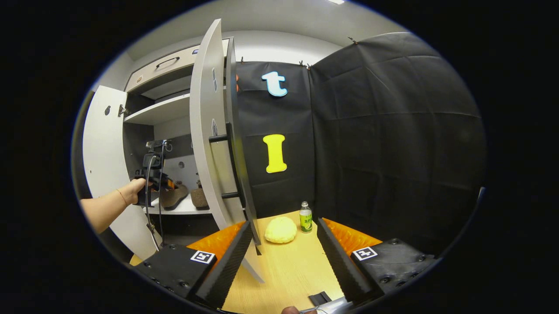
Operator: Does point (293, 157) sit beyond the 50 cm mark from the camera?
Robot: Yes
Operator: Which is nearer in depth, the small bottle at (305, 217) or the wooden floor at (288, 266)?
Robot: wooden floor
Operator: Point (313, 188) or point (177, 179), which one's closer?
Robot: point (177, 179)
